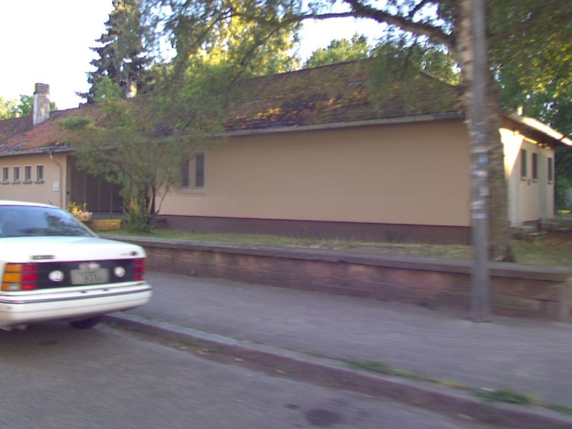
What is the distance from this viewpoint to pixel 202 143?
1607cm

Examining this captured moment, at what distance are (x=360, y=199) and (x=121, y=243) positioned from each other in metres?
11.2

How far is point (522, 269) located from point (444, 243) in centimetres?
825

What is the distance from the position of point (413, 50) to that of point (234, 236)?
7322 mm

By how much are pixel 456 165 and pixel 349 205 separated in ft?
10.0

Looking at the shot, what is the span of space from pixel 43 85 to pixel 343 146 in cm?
2115

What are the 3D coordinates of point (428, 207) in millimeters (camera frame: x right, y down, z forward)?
(3644, -190, 14901)

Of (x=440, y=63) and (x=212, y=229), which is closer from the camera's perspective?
(x=440, y=63)

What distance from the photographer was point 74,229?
562cm

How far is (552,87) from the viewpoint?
1772 inches

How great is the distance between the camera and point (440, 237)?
48.5ft

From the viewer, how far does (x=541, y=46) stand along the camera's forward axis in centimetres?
907

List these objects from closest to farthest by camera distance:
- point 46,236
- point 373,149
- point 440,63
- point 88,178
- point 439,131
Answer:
point 46,236 → point 440,63 → point 439,131 → point 373,149 → point 88,178

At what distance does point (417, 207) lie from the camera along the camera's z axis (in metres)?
15.1

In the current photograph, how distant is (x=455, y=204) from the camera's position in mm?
14559

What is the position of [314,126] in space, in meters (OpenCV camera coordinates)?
(0.81, -2.46, 15.85)

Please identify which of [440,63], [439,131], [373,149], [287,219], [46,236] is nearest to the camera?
[46,236]

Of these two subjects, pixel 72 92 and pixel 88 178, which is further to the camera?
pixel 72 92

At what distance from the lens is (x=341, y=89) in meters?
18.2

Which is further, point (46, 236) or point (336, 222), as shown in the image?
point (336, 222)

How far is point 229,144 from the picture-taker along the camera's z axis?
1629 cm

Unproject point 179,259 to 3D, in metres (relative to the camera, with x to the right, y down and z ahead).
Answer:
(-1.84, 0.77, 9.37)

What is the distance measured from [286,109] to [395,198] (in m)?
5.03
